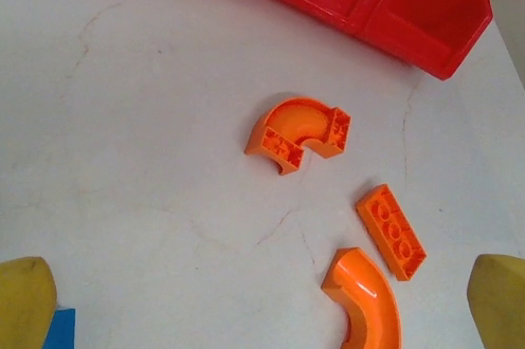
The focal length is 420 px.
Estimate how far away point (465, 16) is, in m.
0.376
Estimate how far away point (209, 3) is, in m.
0.289
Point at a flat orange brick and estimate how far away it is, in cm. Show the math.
Position in the image: (391, 231)
Opposite edges: (368, 192), (414, 272)
Apparent span = √((414 - 368)² + (272 - 192)²) = 92 px
Actual span ≈ 6.6 cm
Distance = focal length · actual span / apparent span = 420 · 6.6 / 92 = 30.1 cm
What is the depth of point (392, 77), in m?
0.385
